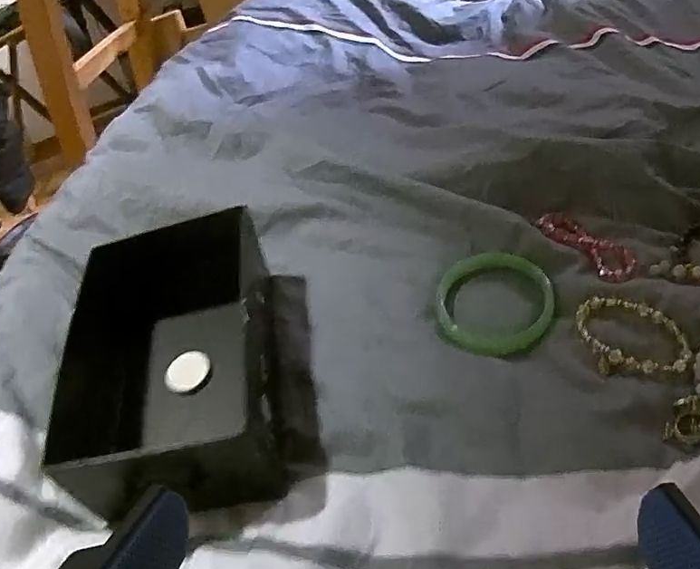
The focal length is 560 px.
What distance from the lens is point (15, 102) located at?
192.1 centimetres

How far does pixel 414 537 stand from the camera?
23.6cm

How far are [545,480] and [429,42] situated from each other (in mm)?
534

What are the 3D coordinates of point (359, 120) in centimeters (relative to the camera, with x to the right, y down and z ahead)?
(0.7, -15.7, 52.1)

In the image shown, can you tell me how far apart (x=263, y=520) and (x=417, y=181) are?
0.270m

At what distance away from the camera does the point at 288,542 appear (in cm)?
24.7

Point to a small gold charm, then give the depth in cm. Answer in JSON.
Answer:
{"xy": [690, 428], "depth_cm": 24.4}

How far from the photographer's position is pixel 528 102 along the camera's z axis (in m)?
0.476

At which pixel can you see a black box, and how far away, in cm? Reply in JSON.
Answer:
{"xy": [168, 354], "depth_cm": 36.9}

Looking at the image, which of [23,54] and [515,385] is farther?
[23,54]

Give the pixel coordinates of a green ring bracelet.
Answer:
(494, 303)

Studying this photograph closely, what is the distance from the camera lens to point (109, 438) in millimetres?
314

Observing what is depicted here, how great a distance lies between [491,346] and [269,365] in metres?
0.128

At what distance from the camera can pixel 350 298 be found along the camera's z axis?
1.191 ft

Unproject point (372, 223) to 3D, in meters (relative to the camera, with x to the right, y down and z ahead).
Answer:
(0.016, -0.044, 0.402)

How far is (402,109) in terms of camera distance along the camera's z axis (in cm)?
51.9

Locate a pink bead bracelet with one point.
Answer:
(589, 244)

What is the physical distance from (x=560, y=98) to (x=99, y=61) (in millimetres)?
634

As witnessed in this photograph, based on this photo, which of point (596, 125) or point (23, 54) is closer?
point (596, 125)

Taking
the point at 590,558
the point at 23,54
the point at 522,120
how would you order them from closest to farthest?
the point at 590,558, the point at 522,120, the point at 23,54

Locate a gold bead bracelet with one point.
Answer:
(629, 337)

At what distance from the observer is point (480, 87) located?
0.509 m
